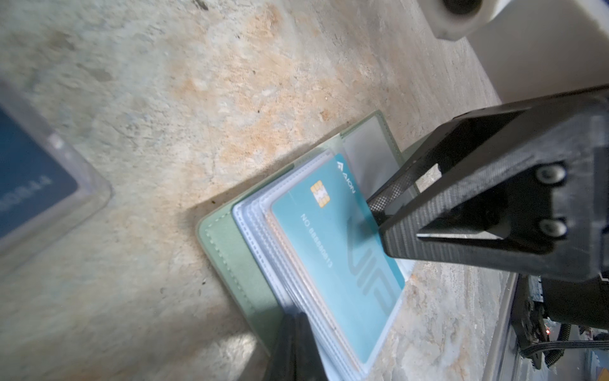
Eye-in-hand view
Out of point (506, 227) and point (197, 353), the one further from the camera is point (506, 227).
In the real scene, point (124, 27) and point (260, 205) are separated by 9 centimeters, point to point.
Point (317, 29) sits deeper in the scene than point (124, 27), by 7 centimeters.
